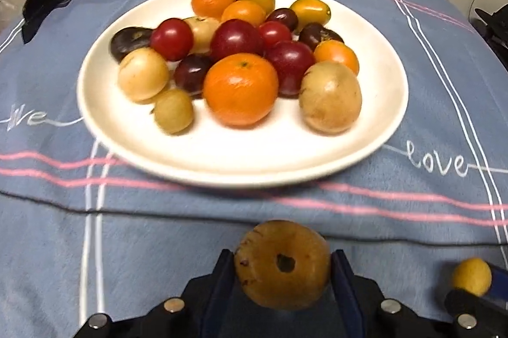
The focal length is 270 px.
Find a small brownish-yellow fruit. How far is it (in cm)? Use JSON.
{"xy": [472, 275], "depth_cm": 11.1}
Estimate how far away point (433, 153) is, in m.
0.190
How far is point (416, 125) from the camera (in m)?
0.199
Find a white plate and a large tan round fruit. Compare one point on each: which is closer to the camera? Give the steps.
White plate: pixel (277, 152), depth ≈ 16.3 cm
Large tan round fruit: pixel (282, 259), depth ≈ 11.3 cm
Compare the depths: 11.3 < 16.3
Answer: large tan round fruit
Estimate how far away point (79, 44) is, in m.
0.192
